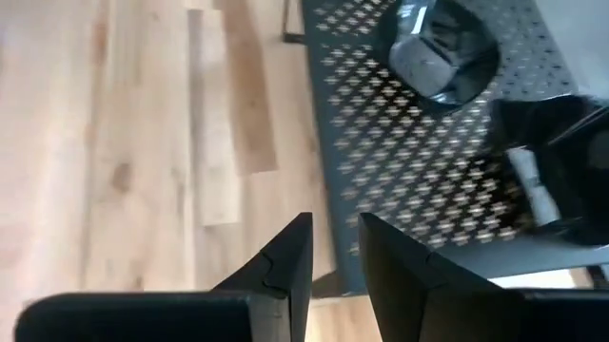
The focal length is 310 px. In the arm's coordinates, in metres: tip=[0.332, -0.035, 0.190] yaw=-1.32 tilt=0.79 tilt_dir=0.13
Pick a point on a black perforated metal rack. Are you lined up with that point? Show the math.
Black perforated metal rack: pixel (406, 172)
Going straight down, the gripper lands at: (297, 276)
Offset right in the picture ~ 0.057 m
Offset up in the picture ~ 0.049 m
Picture right, in the arm's axes = (cos(yaw), sin(yaw)) = (cos(-1.32), sin(-1.32)) = (0.248, -0.969)
Picture up, in the arm's axes = (-sin(yaw), cos(yaw)) = (0.969, 0.248)
Move = offset right * picture right + offset up * picture up = 0.057 * (0.248, -0.969) + 0.049 * (0.969, 0.248) = (0.062, -0.043) m
Target = tip + move = (0.332, -0.035) + (0.062, -0.043) = (0.394, -0.078) m
Distance to move = sqrt(0.062**2 + (-0.043)**2) = 0.075 m
Lined up (within 0.02 m)? 0.075 >= 0.02, so no
